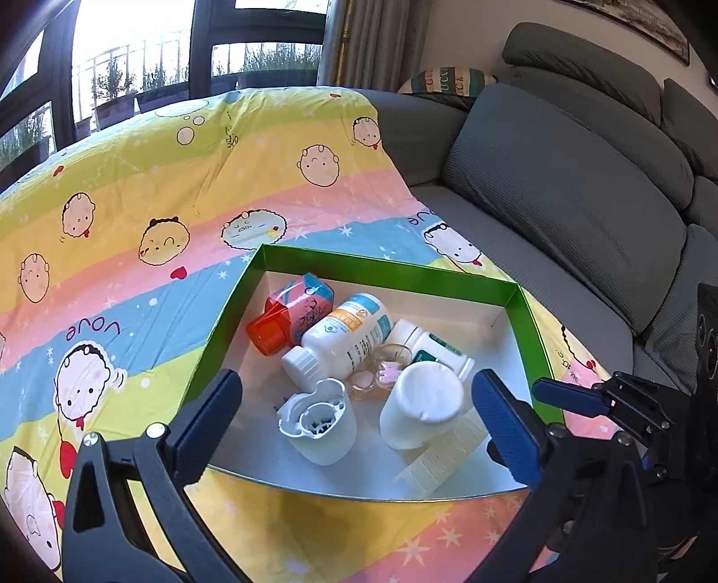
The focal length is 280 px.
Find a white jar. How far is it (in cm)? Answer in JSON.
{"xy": [345, 337], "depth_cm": 21.6}
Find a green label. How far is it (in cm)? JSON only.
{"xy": [432, 337], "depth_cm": 24.1}
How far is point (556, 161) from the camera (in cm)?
45.9
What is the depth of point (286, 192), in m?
0.441
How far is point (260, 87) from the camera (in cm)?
89.0
